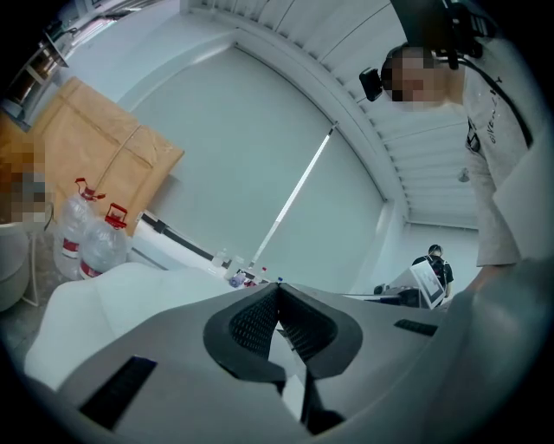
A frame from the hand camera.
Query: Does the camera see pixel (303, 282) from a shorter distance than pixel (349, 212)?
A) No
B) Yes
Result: B) Yes
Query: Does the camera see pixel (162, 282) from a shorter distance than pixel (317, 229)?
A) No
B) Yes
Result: B) Yes
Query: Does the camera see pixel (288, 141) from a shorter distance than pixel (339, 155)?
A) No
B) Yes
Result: B) Yes
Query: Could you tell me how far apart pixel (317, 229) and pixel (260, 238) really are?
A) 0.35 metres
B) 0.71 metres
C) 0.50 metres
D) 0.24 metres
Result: B) 0.71 metres
